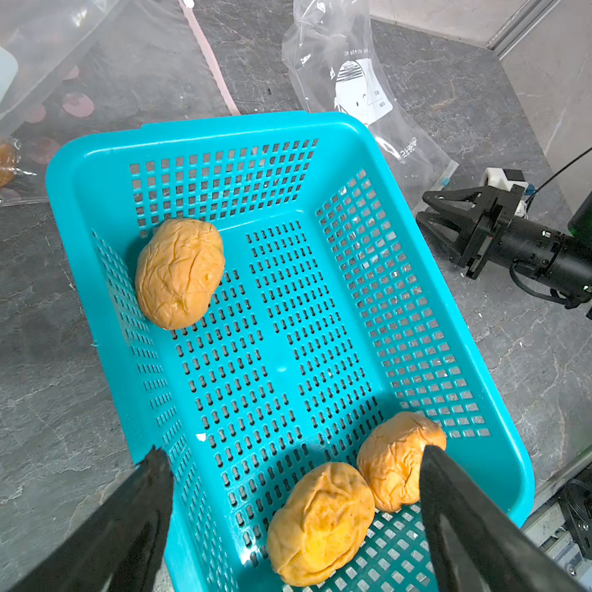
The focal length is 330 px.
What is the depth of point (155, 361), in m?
0.26
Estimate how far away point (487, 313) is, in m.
0.47
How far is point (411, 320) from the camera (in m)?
0.32
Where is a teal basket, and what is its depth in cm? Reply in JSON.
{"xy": [332, 340], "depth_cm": 35.1}
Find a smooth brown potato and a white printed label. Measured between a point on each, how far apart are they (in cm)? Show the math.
Smooth brown potato: at (319, 527), depth ≈ 23.4 cm
White printed label: at (372, 109), depth ≈ 47.8 cm
Offset across the image ≈ 40.6 cm
Depth offset = 47.8 - 23.4 = 24.4 cm
Total distance = sqrt(offset across the image^2 + depth offset^2) = sqrt(40.6^2 + 24.4^2) = 47.4 cm
